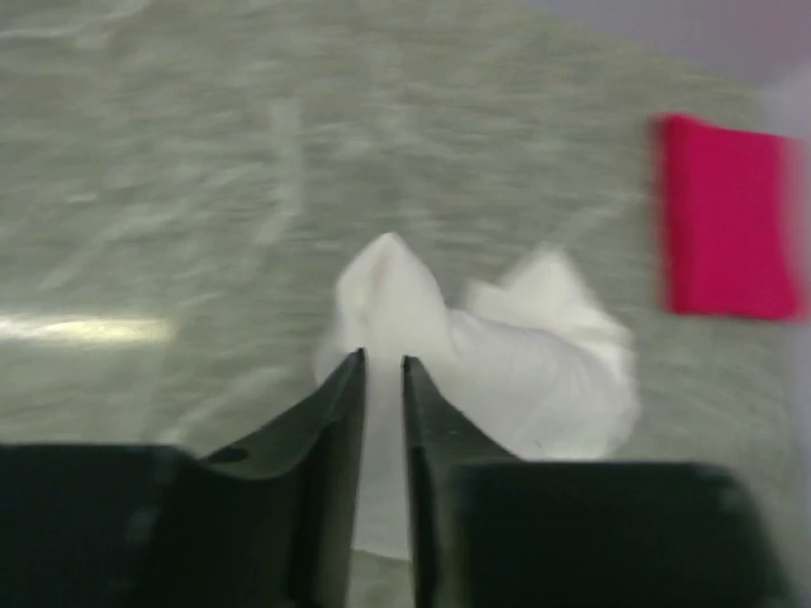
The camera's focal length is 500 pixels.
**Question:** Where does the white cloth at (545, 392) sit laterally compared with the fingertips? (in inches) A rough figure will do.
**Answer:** right 5 in

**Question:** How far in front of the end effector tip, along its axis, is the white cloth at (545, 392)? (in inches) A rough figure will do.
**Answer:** 5 in

